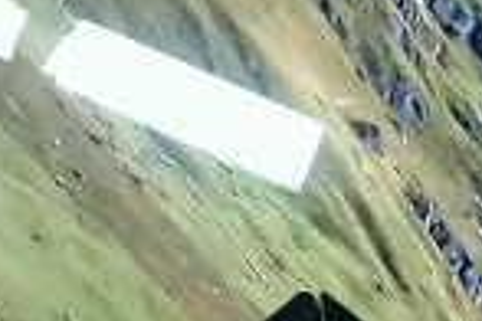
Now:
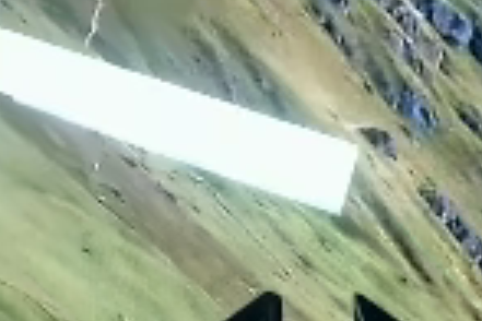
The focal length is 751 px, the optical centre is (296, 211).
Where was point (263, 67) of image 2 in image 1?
[252, 44]
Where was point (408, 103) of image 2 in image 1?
[400, 94]
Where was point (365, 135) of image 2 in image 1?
[353, 128]
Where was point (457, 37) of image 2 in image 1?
[457, 29]
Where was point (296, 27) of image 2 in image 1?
[290, 4]
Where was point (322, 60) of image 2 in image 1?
[314, 41]
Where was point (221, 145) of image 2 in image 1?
[198, 122]
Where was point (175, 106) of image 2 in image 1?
[152, 76]
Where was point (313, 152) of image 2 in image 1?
[295, 137]
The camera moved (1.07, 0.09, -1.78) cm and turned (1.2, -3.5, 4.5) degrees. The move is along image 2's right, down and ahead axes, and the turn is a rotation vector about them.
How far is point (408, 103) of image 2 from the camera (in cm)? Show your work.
In image 1: (400, 94)
Lens distortion: small
Without the rotation = (400, 94) rotated by (-1.2, 3.5, -4.5) degrees = (438, 99)
Parallax in x = 438 - 408 = 30 px
Pixels from centre = 438 - 296 = 142 px
Depth = (focal length * move right - pixels from centre * move ahead) / parallax = (751 * 1.07 - 142 * (-1.78)) / 30 = (803.57 - (-252.76)) / 30 = 1056.33 / 30 = 35.2 cm
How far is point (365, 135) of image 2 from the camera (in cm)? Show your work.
In image 1: (353, 128)
Lens distortion: small
Without the rotation = (353, 128) rotated by (-1.2, 3.5, -4.5) degrees = (393, 137)
Parallax in x = 393 - 365 = 28 px
Pixels from centre = 393 - 296 = 97 px
Depth = (focal length * move right - pixels from centre * move ahead) / parallax = (751 * 1.07 - 97 * (-1.78)) / 28 = (803.57 - (-172.66)) / 28 = 976.23 / 28 = 34.9 cm
